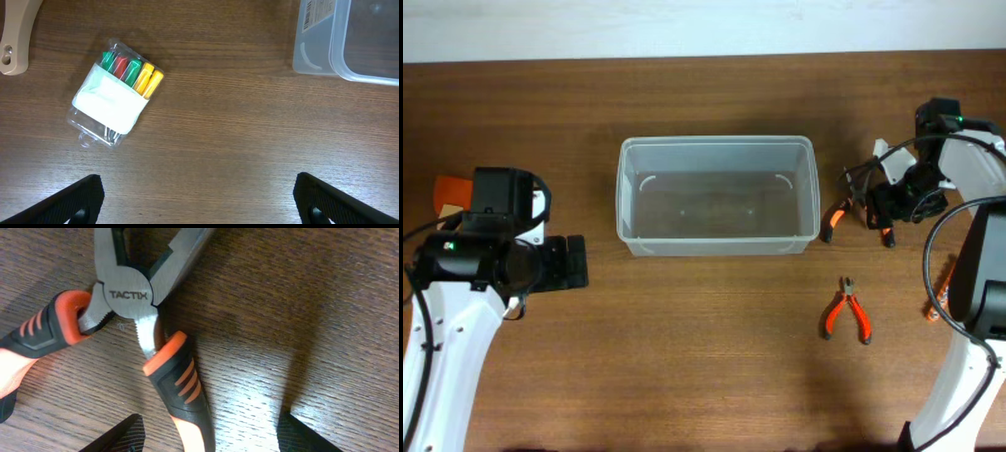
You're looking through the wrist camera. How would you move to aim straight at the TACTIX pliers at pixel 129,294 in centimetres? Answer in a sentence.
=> It needs 2.5 cm to the left and 5.8 cm up.
